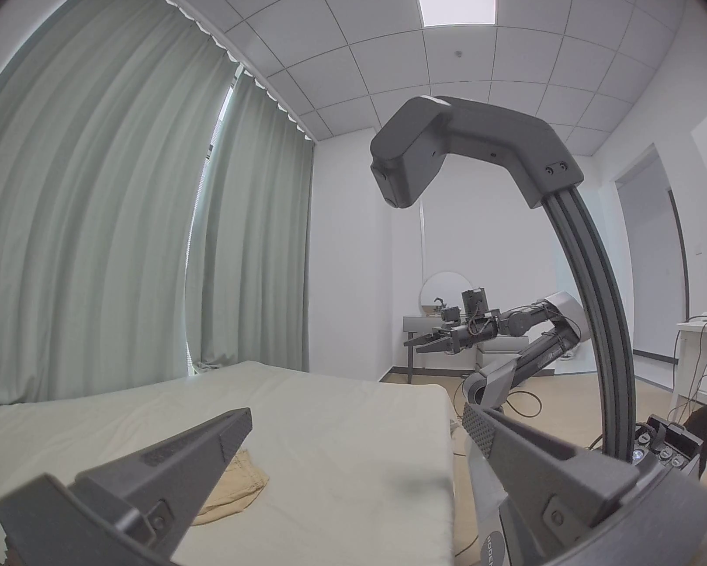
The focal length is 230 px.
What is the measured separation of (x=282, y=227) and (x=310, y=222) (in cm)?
49.7

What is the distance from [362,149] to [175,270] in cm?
233.1

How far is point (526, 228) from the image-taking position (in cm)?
241.4

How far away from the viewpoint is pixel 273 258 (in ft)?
6.55

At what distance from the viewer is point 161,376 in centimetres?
101.2

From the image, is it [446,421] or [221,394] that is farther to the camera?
[221,394]

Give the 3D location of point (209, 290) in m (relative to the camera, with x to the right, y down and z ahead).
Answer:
(-0.973, 0.040, 1.380)

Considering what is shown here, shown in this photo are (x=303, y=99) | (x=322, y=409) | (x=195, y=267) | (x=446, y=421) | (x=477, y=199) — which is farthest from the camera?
(x=477, y=199)

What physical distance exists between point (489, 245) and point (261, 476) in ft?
9.96

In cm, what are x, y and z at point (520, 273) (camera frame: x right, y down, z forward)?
(203.5, -14.3, 238.5)

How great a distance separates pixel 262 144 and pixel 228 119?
41.0cm

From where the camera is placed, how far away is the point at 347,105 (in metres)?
2.14

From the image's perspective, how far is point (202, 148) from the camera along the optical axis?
1273 mm

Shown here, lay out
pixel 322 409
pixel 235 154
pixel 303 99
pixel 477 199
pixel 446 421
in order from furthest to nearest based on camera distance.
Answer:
pixel 477 199 → pixel 303 99 → pixel 235 154 → pixel 322 409 → pixel 446 421

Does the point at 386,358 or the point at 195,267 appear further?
the point at 386,358

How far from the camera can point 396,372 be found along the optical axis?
9.015 ft

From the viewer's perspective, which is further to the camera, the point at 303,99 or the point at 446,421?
the point at 303,99

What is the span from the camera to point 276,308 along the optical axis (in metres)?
2.03

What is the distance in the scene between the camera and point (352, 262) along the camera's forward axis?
236.1 cm

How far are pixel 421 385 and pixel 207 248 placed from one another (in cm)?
163.2

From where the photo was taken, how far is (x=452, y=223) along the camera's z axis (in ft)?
9.07

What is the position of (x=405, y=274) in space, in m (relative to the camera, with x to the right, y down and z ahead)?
(0.666, -0.110, 2.861)

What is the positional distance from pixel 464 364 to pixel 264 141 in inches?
129.35
